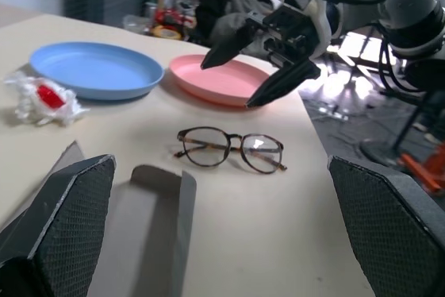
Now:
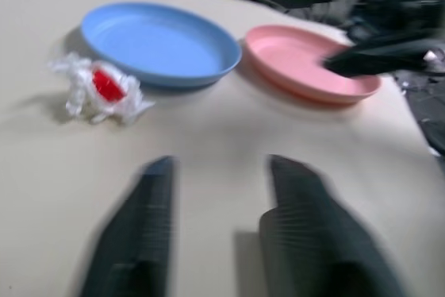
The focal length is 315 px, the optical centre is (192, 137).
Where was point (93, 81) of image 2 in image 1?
[37, 92]
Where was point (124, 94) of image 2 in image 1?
[63, 102]
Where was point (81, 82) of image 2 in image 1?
[27, 93]
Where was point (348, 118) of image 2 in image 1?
[255, 116]
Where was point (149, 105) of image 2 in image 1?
[84, 110]
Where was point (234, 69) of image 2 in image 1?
[158, 85]
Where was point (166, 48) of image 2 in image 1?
[104, 74]
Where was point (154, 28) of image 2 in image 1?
[94, 61]
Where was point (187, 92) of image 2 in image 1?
[119, 103]
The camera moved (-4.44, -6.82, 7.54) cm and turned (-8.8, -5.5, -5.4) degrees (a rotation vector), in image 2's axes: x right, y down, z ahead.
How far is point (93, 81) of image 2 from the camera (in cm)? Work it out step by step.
In image 1: (37, 92)
Lens distortion: small
With the camera's turn undone = (37, 92) rotated by (8.8, 5.5, 5.4) degrees = (75, 31)
Disparity in y = 31 − 81 = -50 px
Pixels from centre = 31 − 137 = -106 px
Depth = (focal length × move down − pixels from centre × move ahead) ÷ disparity = (315 × (-6.82) − (-106) × 7.54) ÷ (-50) = (-2148.3 − (-799.24)) ÷ (-50) = -1349.06 ÷ (-50) = 27.0 cm
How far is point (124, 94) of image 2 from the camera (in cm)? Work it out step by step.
In image 1: (63, 102)
Lens distortion: small
With the camera's turn undone = (63, 102) rotated by (8.8, 5.5, 5.4) degrees = (100, 43)
Disparity in y = 43 − 94 = -51 px
Pixels from centre = 43 − 137 = -94 px
Depth = (focal length × move down − pixels from centre × move ahead) ÷ disparity = (315 × (-6.82) − (-94) × 7.54) ÷ (-51) = (-2148.3 − (-708.76)) ÷ (-51) = -1439.54 ÷ (-51) = 28.2 cm
